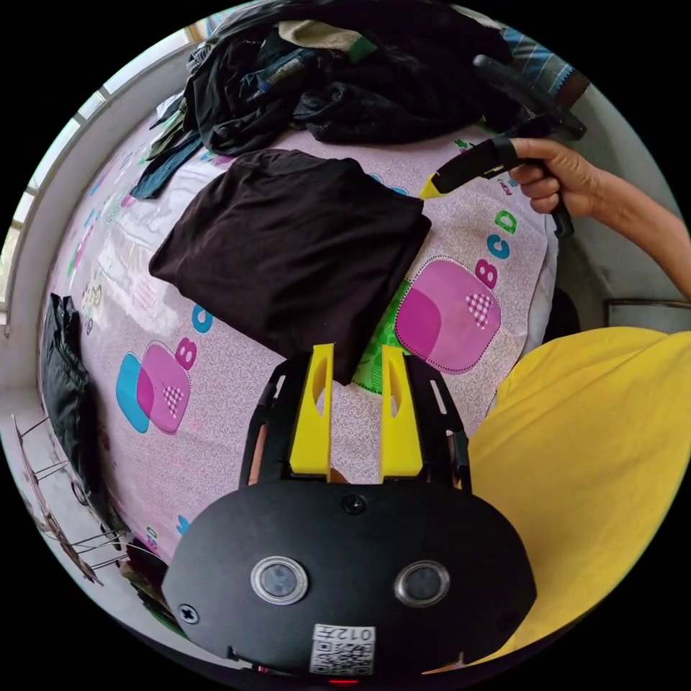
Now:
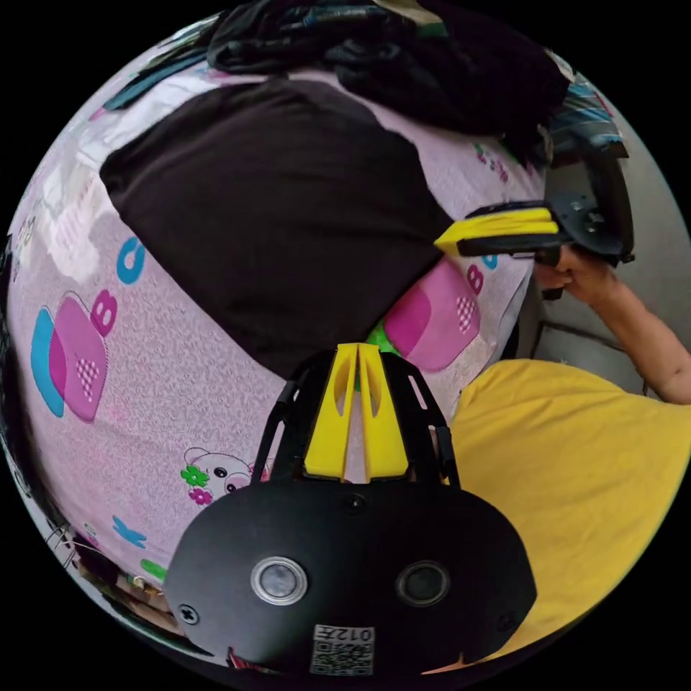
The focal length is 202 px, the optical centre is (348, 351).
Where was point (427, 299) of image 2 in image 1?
[432, 302]
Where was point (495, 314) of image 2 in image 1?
[520, 304]
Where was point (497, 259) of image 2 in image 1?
[508, 245]
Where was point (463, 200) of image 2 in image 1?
[455, 202]
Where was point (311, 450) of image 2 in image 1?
moved
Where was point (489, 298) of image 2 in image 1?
[508, 288]
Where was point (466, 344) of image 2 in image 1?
[488, 340]
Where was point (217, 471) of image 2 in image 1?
hidden
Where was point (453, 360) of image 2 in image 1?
[478, 359]
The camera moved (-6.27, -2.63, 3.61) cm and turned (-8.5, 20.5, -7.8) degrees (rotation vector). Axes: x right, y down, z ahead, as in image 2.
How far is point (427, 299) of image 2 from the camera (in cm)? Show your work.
Match in image 1: (432, 302)
Lens distortion: small
Without the rotation = (432, 302) rotated by (8.5, -20.5, 7.8) degrees = (365, 281)
Shift in x = 365 − 427 = -62 px
Pixels from centre = 365 − 348 = 17 px
Depth = (focal length × move right − pixels from centre × move ahead) / shift = (202 × (-6.27) − 17 × 3.61) / (-62) = (-1266.54 − 61.37) / (-62) = -1327.91 / (-62) = 21.4 cm
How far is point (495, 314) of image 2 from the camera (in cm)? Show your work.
Match in image 1: (520, 304)
Lens distortion: too large to triangulate
Depth ≈ 28.7 cm
